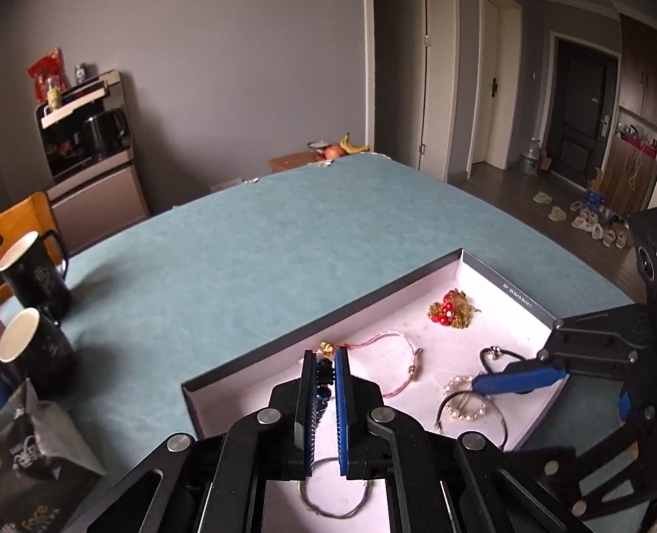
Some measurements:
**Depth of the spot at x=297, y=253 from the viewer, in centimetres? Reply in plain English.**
Approximately 35.9 centimeters.

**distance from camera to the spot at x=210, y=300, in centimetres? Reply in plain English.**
29.9 centimeters from the camera.

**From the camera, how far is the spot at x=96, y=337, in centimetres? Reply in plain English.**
Depth: 25.5 centimeters.

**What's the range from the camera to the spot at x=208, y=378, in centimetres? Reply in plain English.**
18.6 centimeters or so.

